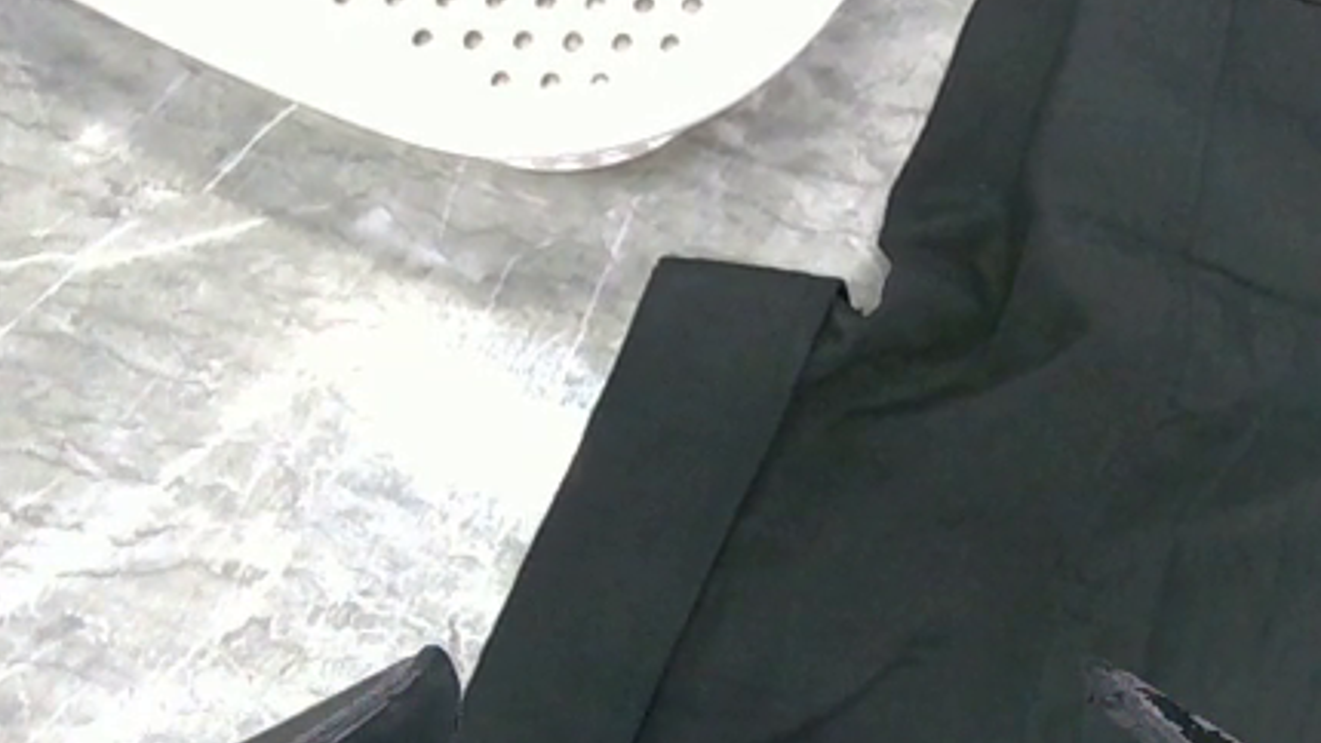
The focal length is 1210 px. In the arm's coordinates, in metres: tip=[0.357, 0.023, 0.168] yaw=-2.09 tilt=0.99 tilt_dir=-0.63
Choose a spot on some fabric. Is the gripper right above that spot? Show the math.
Fabric: pixel (1319, 373)
Going straight down, the gripper lands at: (689, 678)
Gap right in the picture ≈ 0.164 m
Gap up in the picture ≈ 0.082 m
Picture right, in the arm's axes = (cos(yaw), sin(yaw)) = (cos(-2.09), sin(-2.09)) = (-0.496, -0.868)
Picture up, in the arm's axes = (-sin(yaw), cos(yaw)) = (0.868, -0.496)
Move = gap right · picture right + gap up · picture up = 0.164 · (-0.496, -0.868) + 0.082 · (0.868, -0.496) = (-0.010, -0.183) m
Target = tip + move = (0.357, 0.023) + (-0.010, -0.183) = (0.347, -0.160) m
Distance to move = √((-0.010)² + (-0.183)²) = 0.183 m
Lined up (within 0.02 m)? 0.183 ≥ 0.02, so no
